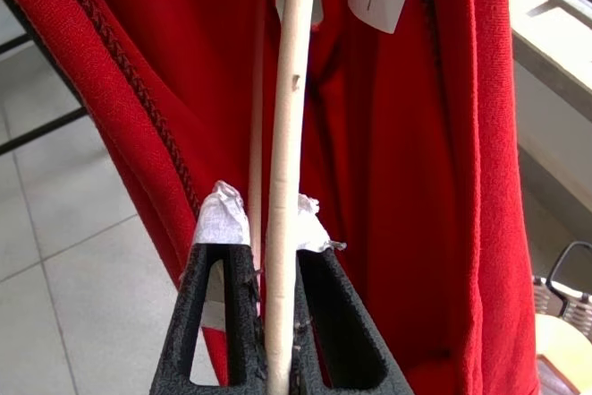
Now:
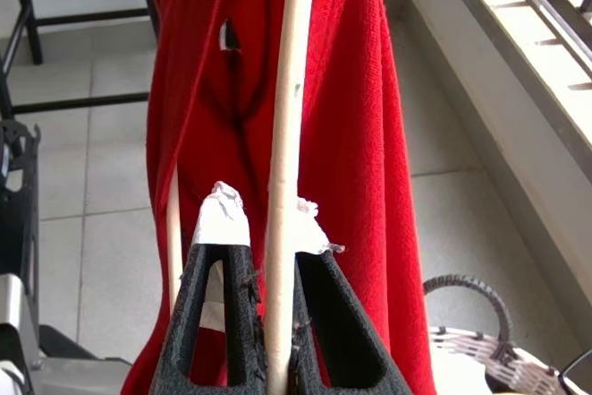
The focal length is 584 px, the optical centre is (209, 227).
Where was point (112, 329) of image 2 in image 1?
[105, 366]
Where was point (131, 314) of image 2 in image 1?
[120, 345]
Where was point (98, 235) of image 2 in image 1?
[62, 276]
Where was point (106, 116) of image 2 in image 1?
[32, 153]
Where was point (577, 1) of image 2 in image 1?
out of view
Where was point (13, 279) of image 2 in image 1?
out of view
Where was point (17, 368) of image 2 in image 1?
out of view
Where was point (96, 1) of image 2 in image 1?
out of view
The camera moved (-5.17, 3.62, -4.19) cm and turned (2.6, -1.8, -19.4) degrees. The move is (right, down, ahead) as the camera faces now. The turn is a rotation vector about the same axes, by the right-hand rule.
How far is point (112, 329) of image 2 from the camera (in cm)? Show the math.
Same point in image 1: (105, 366)
Lens distortion: small
Corrected for the turn = (105, 366) rotated by (-2.6, 1.8, 19.4) degrees = (78, 353)
Shift in x = 78 − 112 = -34 px
Pixels from centre = 78 − 209 = -131 px
Depth = (focal length × move right − pixels from centre × move ahead) / shift = (584 × (-5.17) − (-131) × (-4.19)) / (-34) = (-3019.28 − 548.89) / (-34) = -3568.17 / (-34) = 104.9 cm
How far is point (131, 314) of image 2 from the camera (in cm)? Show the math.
Same point in image 1: (120, 345)
Lens distortion: small
Corrected for the turn = (120, 345) rotated by (-2.6, 1.8, 19.4) degrees = (99, 338)
Shift in x = 99 − 131 = -32 px
Pixels from centre = 99 − 209 = -110 px
Depth = (focal length × move right − pixels from centre × move ahead) / shift = (584 × (-5.17) − (-110) × (-4.19)) / (-32) = (-3019.28 − 460.9) / (-32) = -3480.18 / (-32) = 108.8 cm
